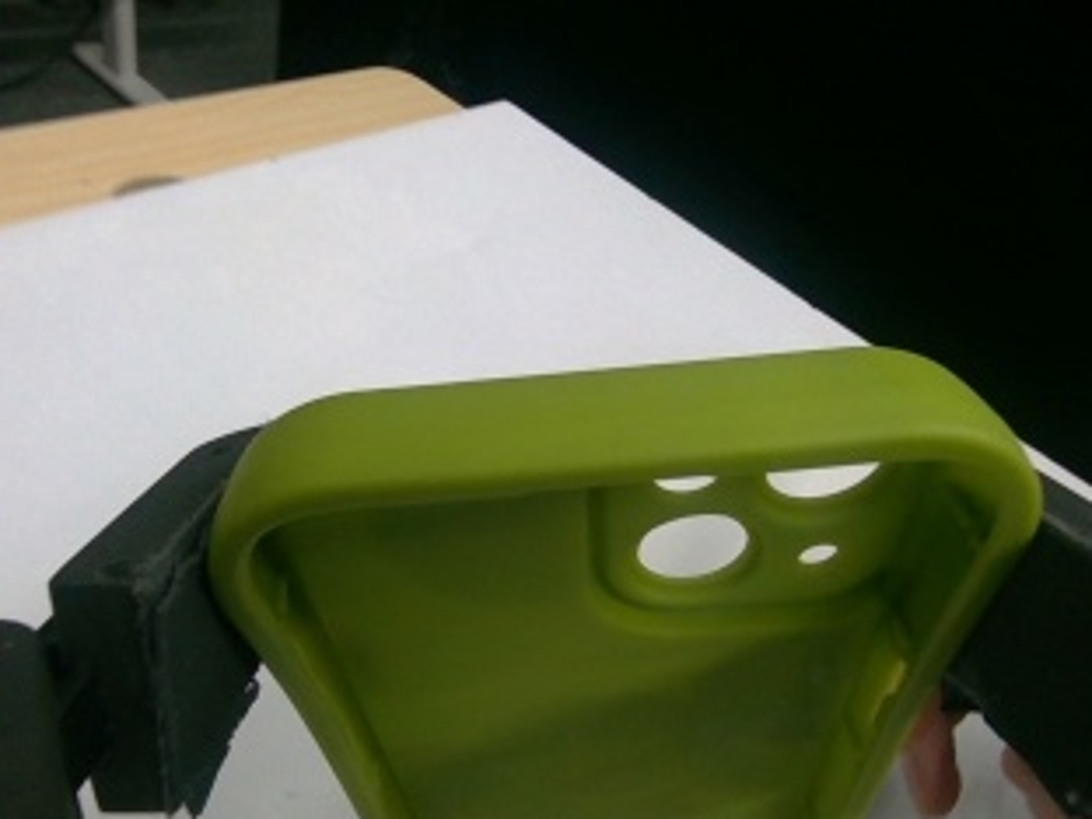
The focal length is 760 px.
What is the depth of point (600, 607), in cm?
8.6
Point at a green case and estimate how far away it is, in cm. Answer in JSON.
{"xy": [554, 687], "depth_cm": 9.5}
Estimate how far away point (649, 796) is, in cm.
12.2
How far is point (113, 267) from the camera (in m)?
0.305
